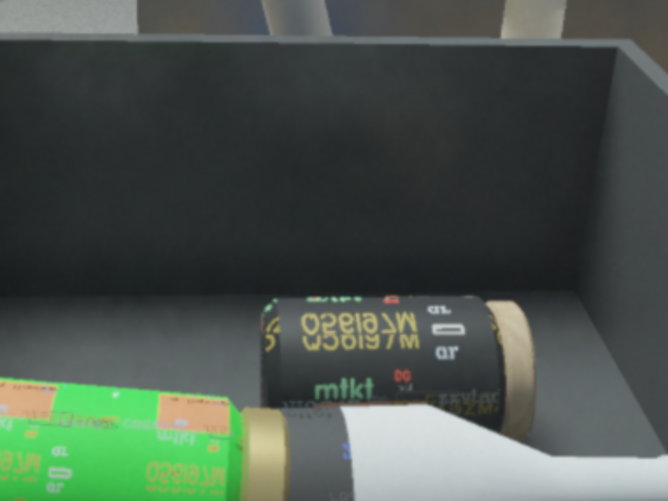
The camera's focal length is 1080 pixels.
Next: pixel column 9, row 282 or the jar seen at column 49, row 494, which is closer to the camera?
the jar seen at column 49, row 494
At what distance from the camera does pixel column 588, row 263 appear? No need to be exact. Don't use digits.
six hundred eighty-two millimetres
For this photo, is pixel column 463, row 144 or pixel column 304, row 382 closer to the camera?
pixel column 304, row 382
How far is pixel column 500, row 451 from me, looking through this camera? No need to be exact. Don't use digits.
four hundred thirty-one millimetres
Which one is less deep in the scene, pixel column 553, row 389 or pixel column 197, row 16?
pixel column 553, row 389
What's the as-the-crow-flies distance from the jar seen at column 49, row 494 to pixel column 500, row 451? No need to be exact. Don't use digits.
one hundred eighty-five millimetres
